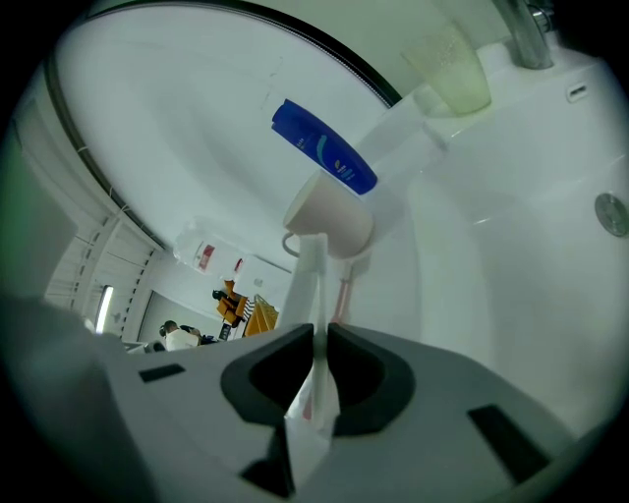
farther from viewpoint the point at (258, 228) vs the cup at (330, 220) = point at (258, 228)
point-to-point distance the cup at (330, 220)–the point at (291, 317) (mm) = 156
the point at (405, 263) camera distance (mm) = 126
distance from camera to the point at (399, 251) (mm) = 137
which nearer the point at (291, 317) or the point at (223, 327) = point at (291, 317)
the point at (185, 251) z-depth (mm) = 787
